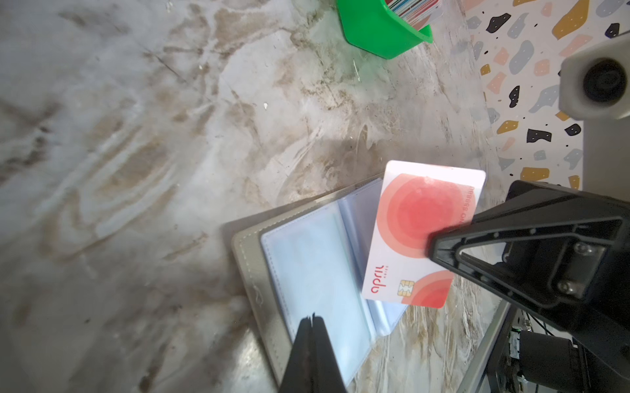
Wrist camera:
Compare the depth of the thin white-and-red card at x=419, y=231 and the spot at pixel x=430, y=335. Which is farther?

spot at pixel x=430, y=335

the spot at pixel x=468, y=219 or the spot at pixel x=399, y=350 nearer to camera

spot at pixel x=468, y=219

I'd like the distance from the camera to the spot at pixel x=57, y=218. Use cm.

7.4

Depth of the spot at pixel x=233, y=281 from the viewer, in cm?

10.6

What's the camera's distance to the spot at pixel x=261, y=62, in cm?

13.6

